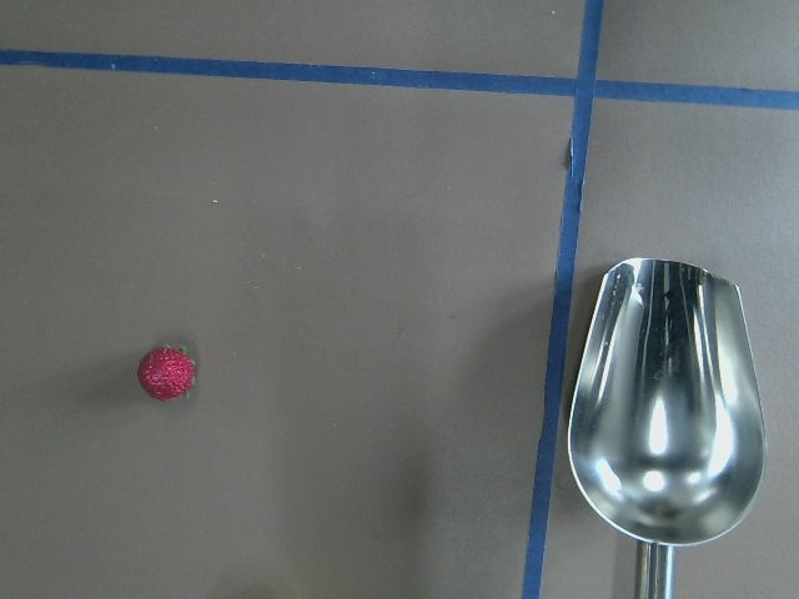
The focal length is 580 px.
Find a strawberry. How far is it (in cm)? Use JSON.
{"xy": [165, 367], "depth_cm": 33.7}
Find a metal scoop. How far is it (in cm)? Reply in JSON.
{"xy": [667, 433], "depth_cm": 30.3}
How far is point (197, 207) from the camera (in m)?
0.355
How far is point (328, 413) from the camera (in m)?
0.351
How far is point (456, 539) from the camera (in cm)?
34.5
